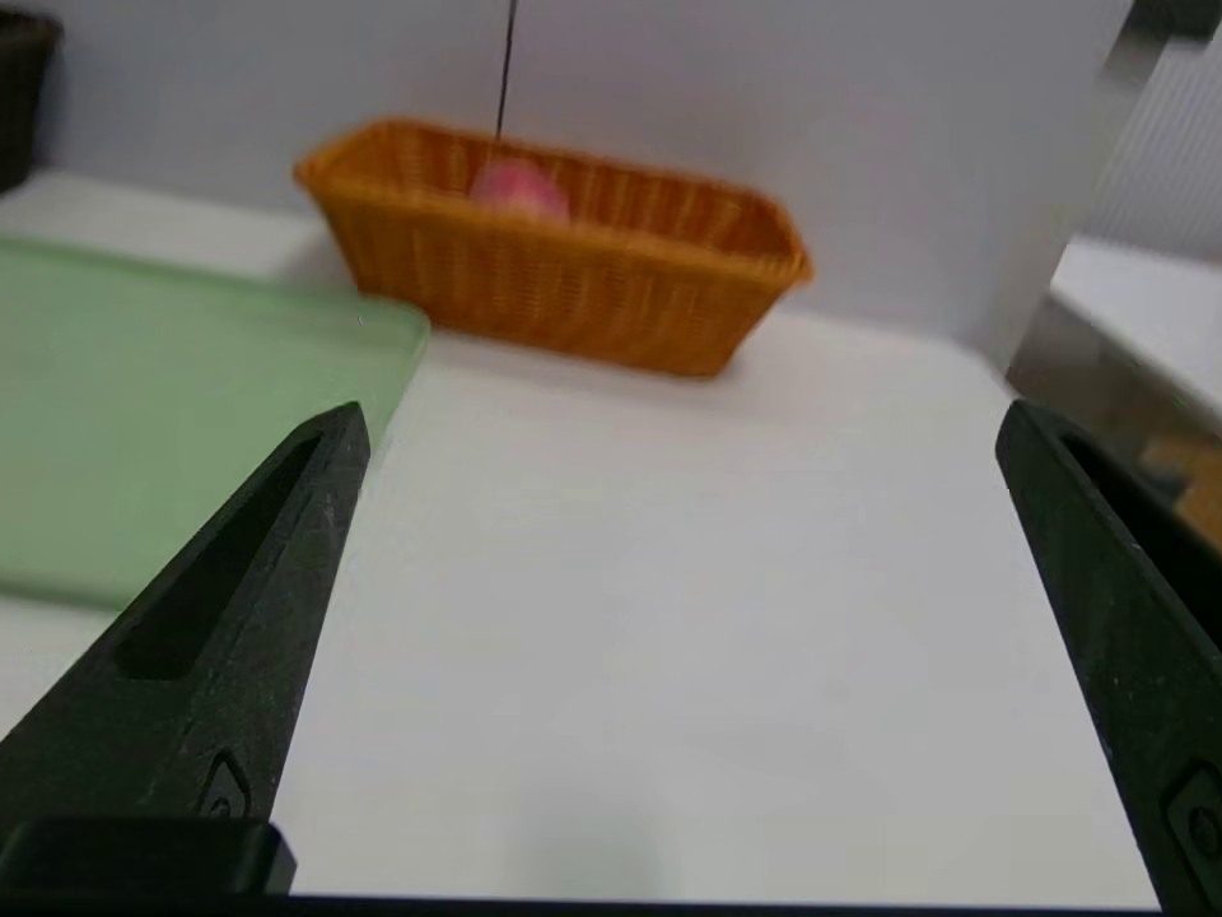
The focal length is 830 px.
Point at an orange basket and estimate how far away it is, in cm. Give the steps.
Position in the image: (638, 284)
Opposite edges: (316, 200), (779, 295)
Size in pixels = √((779 − 316)² + (295 − 200)²) = 473 px
Real size ≈ 25.2 cm
Distance from the camera = focal length × real size ÷ size in pixels = 830 × 25.2 ÷ 473 = 44.2 cm
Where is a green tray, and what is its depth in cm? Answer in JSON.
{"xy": [50, 390], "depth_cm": 38.8}
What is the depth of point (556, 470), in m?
0.421
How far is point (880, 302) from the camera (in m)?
0.653
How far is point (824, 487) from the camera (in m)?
0.466
